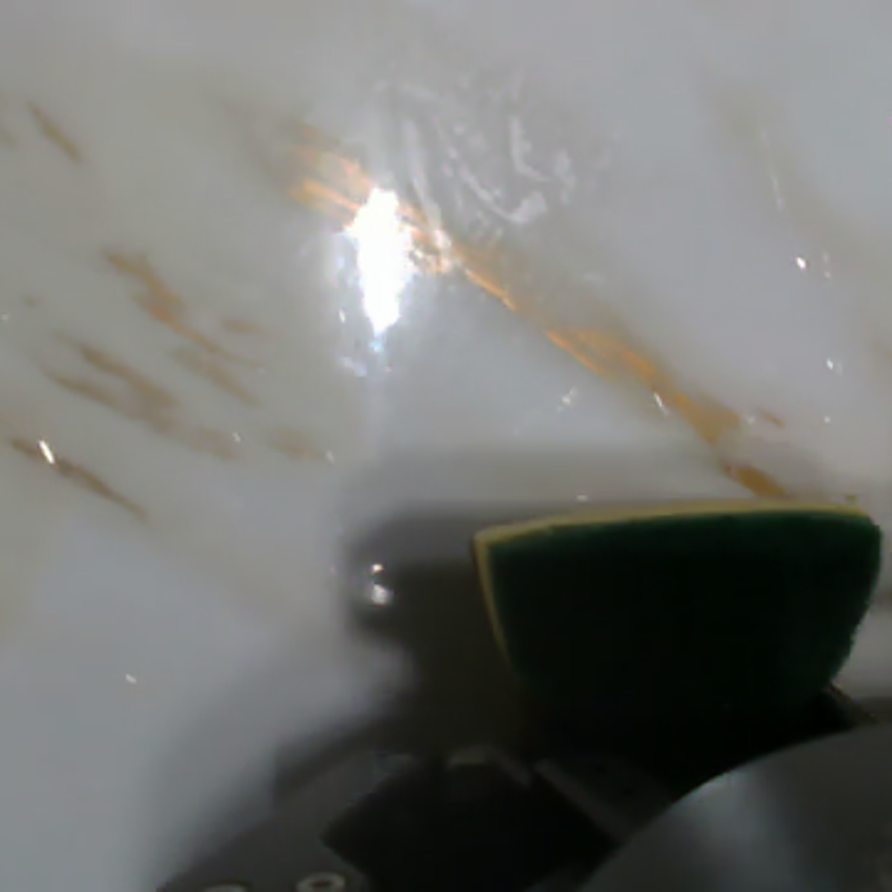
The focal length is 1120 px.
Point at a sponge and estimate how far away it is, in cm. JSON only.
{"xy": [675, 610], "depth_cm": 15.6}
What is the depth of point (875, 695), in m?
0.229
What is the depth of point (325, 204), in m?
0.218
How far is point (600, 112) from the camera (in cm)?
22.1
